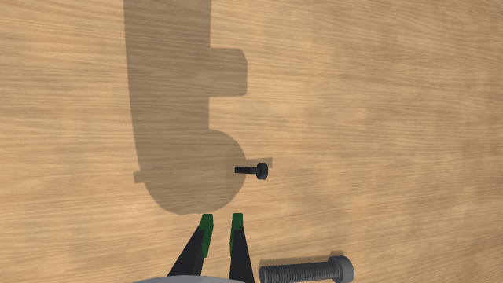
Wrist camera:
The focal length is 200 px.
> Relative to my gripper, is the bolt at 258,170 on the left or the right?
Right.
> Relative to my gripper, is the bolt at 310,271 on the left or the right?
Right.
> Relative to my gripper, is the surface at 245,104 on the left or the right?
Right.
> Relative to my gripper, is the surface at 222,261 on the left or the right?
Left.
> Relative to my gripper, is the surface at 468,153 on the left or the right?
Right.
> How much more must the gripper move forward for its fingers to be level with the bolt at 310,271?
Roughly 83 mm.
